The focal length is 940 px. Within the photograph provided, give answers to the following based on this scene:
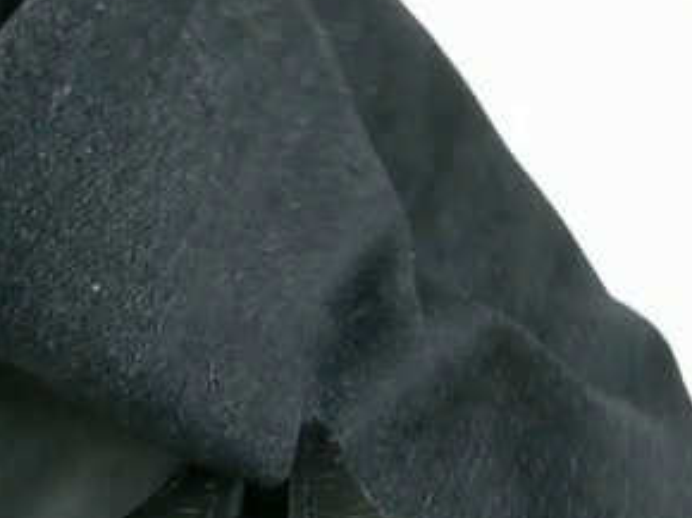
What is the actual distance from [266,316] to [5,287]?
0.136ft

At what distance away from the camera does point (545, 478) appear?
17.3cm

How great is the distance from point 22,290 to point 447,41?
126mm

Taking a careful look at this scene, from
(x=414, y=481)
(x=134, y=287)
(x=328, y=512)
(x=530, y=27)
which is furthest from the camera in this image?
(x=530, y=27)

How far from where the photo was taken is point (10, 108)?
11.1cm

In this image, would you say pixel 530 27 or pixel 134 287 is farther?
pixel 530 27

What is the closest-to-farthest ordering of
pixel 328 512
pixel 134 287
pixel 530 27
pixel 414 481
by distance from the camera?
pixel 328 512 → pixel 134 287 → pixel 414 481 → pixel 530 27

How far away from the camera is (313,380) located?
5.82 inches

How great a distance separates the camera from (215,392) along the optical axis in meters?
0.130

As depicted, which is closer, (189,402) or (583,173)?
(189,402)

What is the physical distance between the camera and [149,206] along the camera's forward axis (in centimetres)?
12.6

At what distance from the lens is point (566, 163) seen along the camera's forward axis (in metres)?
0.239

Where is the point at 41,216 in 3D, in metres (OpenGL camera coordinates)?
(-0.037, 0.005, -0.114)

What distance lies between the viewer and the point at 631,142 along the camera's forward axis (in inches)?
9.84

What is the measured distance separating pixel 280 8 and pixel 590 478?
102mm

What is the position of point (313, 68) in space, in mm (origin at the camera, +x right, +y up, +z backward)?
(-5, 31, -157)

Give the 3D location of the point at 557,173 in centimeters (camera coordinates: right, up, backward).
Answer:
(5.2, 2.1, -23.8)

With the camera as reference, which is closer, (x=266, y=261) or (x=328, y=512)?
(x=328, y=512)

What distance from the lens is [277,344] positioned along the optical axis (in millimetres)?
141

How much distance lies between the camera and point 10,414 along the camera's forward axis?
158mm

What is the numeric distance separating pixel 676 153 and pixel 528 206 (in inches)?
2.62

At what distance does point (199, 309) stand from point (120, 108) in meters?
0.029

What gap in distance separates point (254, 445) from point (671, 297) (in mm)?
184
